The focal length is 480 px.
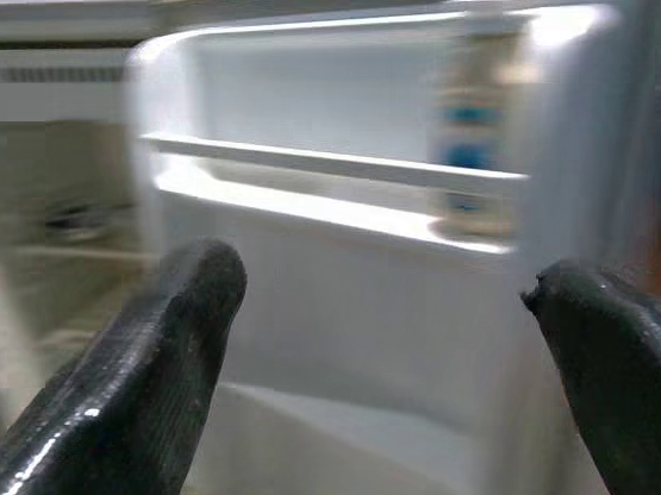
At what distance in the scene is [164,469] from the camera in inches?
2.61

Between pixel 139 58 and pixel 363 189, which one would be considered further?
pixel 139 58

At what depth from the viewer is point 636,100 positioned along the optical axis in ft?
0.954

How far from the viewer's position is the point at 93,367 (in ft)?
0.201

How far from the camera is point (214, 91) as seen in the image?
18.34 inches

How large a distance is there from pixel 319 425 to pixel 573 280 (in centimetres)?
40.9

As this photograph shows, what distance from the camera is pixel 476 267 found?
307mm

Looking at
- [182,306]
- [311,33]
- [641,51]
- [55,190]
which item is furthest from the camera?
[55,190]

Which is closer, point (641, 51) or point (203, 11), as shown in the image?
point (641, 51)

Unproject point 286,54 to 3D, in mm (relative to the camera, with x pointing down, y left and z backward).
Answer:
(-165, 38, -408)

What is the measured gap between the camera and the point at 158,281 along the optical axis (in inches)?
3.14

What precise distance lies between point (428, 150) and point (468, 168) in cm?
5.5

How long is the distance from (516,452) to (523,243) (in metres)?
0.178

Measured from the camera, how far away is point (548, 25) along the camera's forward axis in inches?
10.52

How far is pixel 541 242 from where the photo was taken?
29.2cm

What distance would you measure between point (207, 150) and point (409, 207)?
0.174 m

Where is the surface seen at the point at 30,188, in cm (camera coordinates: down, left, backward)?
(-10.6, 54.1, -87.5)

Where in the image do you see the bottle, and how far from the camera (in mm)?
[475, 124], 300 mm
